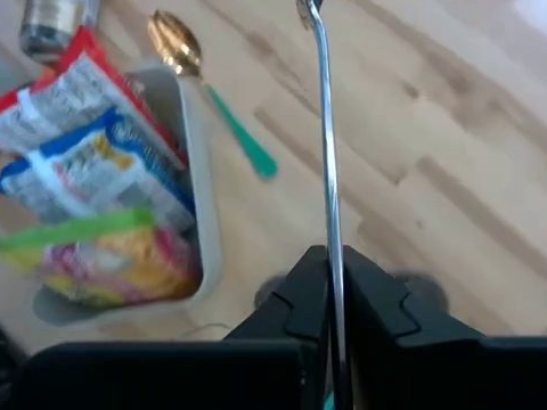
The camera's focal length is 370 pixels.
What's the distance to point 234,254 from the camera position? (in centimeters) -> 35.8 cm
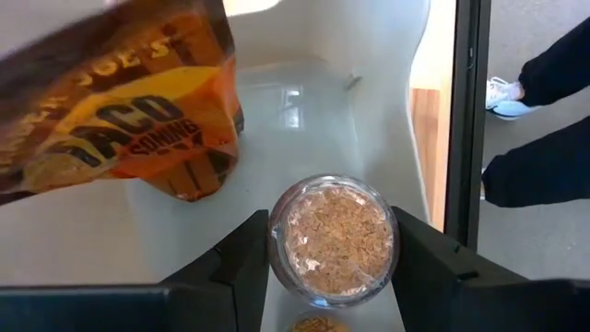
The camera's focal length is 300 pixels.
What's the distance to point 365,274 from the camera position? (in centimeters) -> 7.8 cm
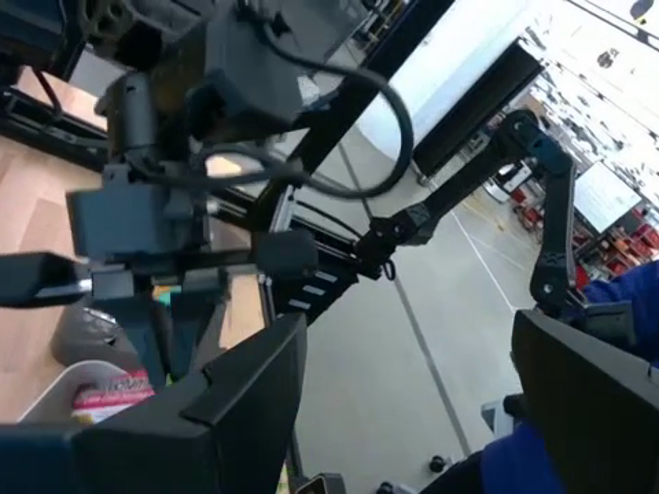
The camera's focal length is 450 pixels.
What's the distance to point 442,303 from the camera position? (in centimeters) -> 301.0 cm
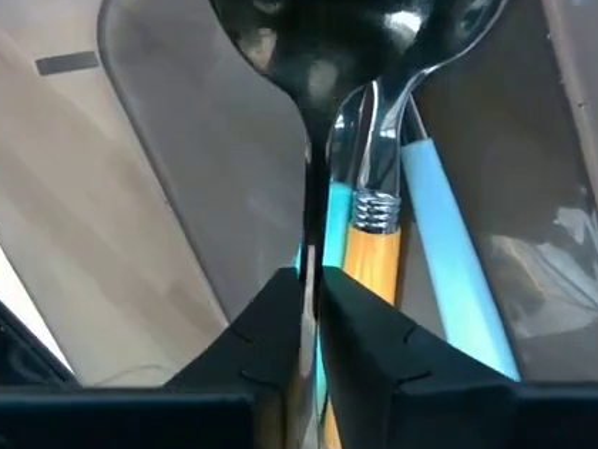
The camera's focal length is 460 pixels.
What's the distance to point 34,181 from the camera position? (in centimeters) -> 19.3 cm
